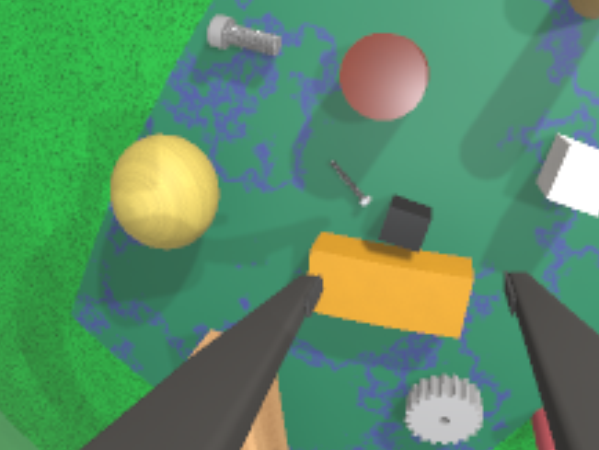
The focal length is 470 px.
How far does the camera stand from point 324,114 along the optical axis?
0.865 feet

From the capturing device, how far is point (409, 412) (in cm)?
30.2

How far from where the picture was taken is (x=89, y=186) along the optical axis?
341 millimetres

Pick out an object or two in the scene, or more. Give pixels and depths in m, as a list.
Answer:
- bolt (241, 37): 0.248 m
- block (390, 285): 0.262 m
- cylinder (385, 75): 0.215 m
- ball (164, 191): 0.245 m

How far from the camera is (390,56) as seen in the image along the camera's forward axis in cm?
21.0

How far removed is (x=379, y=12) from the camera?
0.233 metres

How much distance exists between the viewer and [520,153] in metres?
0.238
